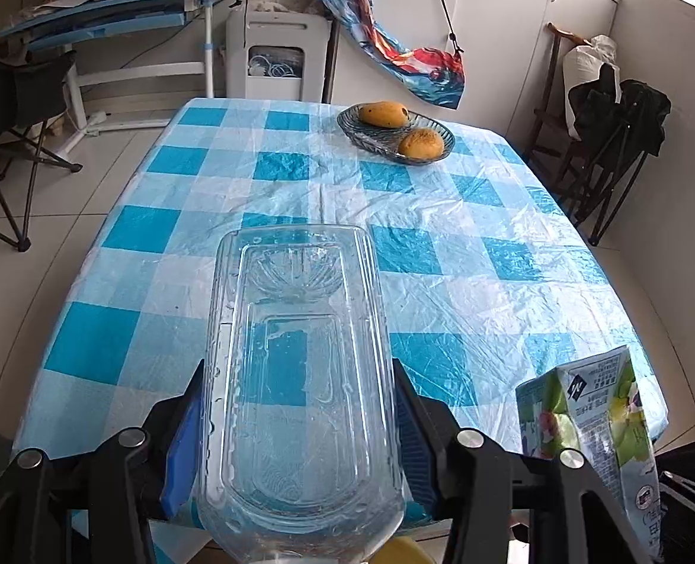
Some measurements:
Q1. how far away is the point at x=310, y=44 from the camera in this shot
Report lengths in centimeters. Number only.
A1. 107

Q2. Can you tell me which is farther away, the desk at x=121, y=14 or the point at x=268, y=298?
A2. desk at x=121, y=14

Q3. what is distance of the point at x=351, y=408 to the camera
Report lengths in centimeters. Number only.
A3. 9

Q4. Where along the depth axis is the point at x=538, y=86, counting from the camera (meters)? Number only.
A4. 1.24

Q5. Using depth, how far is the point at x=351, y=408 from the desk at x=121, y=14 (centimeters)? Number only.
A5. 122

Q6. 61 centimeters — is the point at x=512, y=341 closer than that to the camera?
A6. yes

